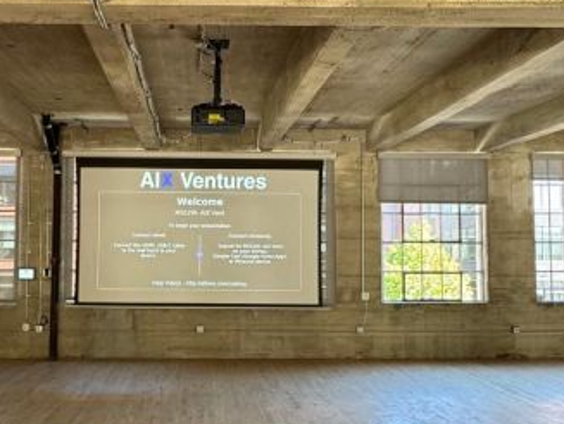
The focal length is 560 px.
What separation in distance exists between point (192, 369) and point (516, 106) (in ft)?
16.1

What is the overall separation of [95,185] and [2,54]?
2.40 meters

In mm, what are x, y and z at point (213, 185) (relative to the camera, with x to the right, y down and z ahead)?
(-876, -327, 6928)

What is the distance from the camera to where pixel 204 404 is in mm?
5033

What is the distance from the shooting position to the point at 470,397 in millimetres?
5716

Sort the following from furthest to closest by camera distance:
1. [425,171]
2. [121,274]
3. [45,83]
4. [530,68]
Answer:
[425,171]
[121,274]
[45,83]
[530,68]

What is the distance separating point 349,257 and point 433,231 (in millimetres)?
1282

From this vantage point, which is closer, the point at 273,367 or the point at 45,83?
the point at 45,83

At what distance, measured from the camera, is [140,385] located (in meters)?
5.73

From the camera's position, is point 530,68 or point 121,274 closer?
point 530,68

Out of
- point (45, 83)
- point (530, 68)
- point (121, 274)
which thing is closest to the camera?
point (530, 68)

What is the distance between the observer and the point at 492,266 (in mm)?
8034

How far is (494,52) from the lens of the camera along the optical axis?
15.2 feet

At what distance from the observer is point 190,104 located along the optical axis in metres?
6.07

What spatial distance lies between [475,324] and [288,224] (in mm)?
3013

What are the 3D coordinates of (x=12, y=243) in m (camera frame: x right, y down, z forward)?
(-3.62, 0.43, 7.14)

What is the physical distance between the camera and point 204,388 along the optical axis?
5.66 m

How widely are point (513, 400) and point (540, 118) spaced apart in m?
3.19

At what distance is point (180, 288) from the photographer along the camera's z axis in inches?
269

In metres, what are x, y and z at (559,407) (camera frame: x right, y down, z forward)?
(2.53, 1.82, 5.42)

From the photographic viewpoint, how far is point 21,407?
4.71m

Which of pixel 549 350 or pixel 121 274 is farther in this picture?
pixel 549 350

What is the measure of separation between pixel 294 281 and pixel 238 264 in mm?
735
